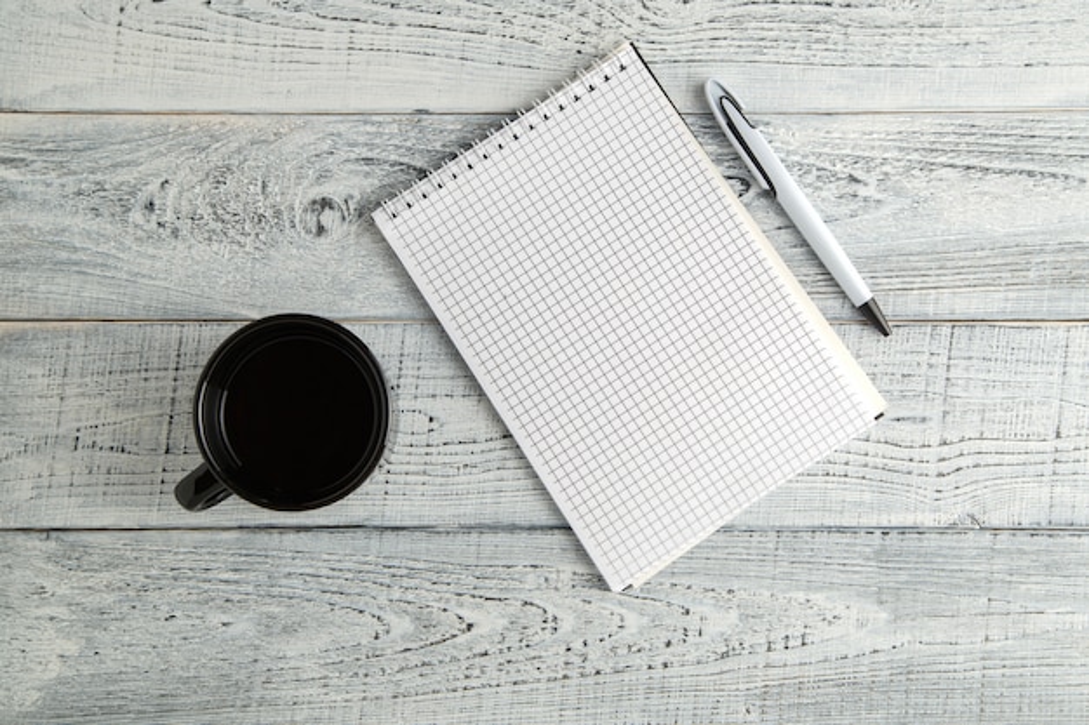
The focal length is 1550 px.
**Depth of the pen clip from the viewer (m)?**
0.721 m

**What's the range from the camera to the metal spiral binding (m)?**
0.725 m

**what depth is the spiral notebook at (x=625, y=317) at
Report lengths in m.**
0.723 m

